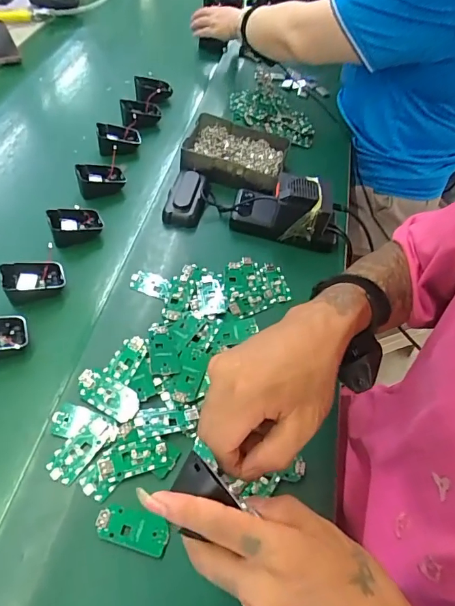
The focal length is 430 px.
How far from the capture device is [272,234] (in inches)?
24.68

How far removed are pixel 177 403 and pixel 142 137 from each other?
51.5cm

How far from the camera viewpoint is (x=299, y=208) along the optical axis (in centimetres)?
58.9

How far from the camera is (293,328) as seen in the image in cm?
30.8

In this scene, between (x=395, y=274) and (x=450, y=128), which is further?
(x=450, y=128)

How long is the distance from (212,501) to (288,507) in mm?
53

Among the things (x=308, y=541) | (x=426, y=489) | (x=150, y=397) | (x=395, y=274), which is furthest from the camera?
(x=150, y=397)

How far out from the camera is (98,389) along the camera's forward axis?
1.497ft

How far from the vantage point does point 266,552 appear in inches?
9.22

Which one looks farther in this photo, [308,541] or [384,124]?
[384,124]

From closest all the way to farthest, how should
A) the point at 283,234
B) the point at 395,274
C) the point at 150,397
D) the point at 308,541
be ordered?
1. the point at 308,541
2. the point at 395,274
3. the point at 150,397
4. the point at 283,234

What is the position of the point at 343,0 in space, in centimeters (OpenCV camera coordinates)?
(18.2, -47.2, 67.7)

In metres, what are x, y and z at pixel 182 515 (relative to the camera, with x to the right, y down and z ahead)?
(-0.025, 0.119, 0.243)

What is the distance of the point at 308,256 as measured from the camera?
0.637m

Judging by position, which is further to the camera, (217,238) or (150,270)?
(217,238)

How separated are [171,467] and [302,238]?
1.189ft

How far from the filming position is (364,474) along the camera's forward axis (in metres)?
0.482

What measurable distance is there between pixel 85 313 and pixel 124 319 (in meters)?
0.064

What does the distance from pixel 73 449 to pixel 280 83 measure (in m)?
0.839

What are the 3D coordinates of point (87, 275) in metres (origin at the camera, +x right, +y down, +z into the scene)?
(-0.184, -0.036, 0.570)

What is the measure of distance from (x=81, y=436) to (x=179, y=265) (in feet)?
0.814

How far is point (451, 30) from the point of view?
64.9 centimetres

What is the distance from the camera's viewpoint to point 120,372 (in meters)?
0.468
